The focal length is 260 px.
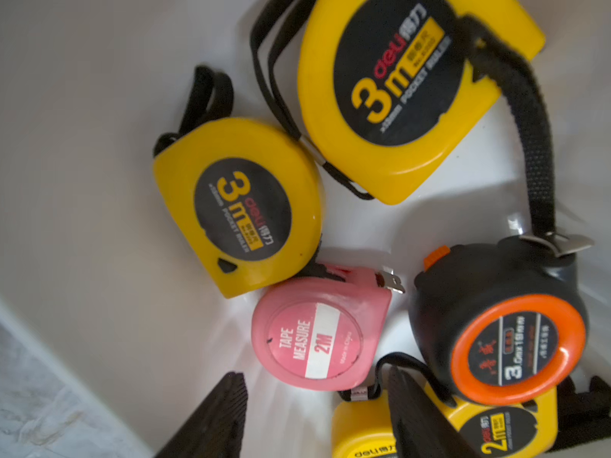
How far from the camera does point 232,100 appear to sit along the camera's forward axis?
0.10 metres

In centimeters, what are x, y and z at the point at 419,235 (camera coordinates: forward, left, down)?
(11.1, -5.0, 0.3)

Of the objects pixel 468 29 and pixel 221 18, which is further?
pixel 221 18

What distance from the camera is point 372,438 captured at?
4.82 inches

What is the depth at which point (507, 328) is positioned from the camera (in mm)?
81

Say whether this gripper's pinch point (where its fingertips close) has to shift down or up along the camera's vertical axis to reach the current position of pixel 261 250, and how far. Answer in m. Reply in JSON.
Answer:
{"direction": "up", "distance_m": 0.046}

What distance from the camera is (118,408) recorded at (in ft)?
0.26

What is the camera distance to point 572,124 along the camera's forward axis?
0.296 feet

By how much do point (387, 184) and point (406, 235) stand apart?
1.61 inches

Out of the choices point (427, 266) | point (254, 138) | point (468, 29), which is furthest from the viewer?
point (427, 266)

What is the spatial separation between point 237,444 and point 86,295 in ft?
0.21

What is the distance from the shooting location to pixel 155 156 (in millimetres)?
98

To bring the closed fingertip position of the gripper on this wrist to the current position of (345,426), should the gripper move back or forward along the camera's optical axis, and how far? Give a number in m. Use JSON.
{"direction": "forward", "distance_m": 0.038}

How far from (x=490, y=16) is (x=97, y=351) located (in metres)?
0.14

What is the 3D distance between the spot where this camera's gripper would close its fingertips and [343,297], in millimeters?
31

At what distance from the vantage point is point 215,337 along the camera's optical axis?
12.1cm

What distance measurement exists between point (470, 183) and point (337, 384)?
0.335 feet

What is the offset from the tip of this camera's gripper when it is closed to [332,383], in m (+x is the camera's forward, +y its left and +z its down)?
(0.026, -0.008, 0.015)

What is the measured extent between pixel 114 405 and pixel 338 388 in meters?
0.09

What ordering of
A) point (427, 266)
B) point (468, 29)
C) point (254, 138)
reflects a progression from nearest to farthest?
point (468, 29) → point (254, 138) → point (427, 266)

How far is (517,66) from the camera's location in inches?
2.48

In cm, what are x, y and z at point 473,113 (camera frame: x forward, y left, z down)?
(6.9, -4.6, -2.9)

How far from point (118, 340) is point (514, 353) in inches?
5.23

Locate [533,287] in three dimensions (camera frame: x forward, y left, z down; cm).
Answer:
(7.8, -7.3, 1.8)

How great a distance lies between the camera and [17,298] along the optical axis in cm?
6.7

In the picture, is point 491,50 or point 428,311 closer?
point 491,50

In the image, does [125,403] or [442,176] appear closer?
[125,403]
